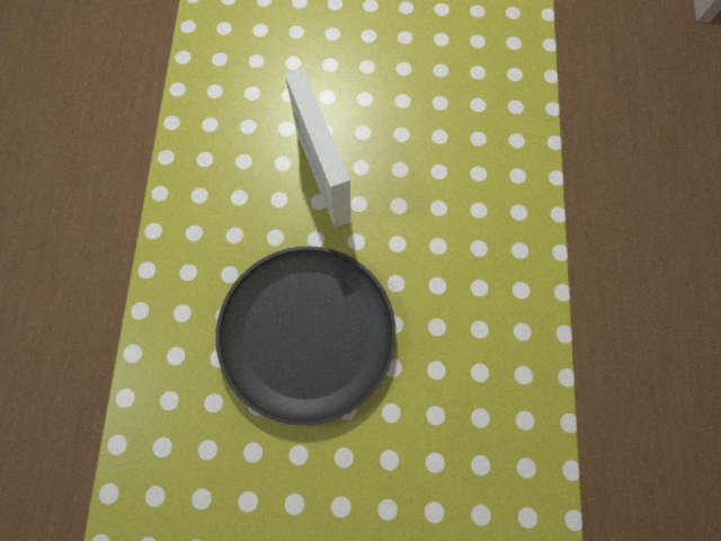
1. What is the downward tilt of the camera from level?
74 degrees.
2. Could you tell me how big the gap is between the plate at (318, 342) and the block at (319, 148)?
1.3 in.
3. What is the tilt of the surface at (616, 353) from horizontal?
0 degrees.
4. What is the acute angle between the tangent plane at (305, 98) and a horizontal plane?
0 degrees.
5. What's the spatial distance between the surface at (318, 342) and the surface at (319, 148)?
8.5 in.
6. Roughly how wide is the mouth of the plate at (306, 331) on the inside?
7.6 in.
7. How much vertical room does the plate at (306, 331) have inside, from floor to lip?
0.6 in.
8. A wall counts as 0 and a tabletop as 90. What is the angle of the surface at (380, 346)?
64 degrees.
